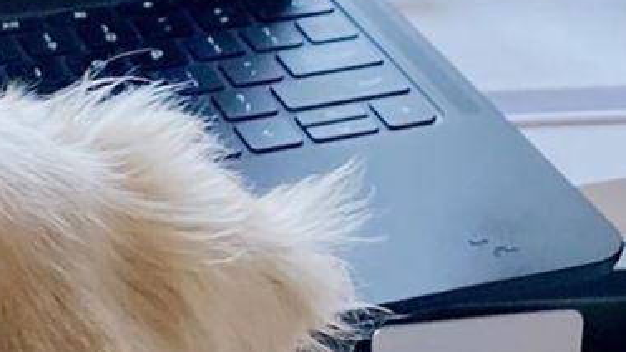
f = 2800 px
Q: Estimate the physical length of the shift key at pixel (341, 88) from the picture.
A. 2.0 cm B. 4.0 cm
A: B. 4.0 cm
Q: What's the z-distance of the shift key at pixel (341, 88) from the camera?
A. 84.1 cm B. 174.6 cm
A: A. 84.1 cm
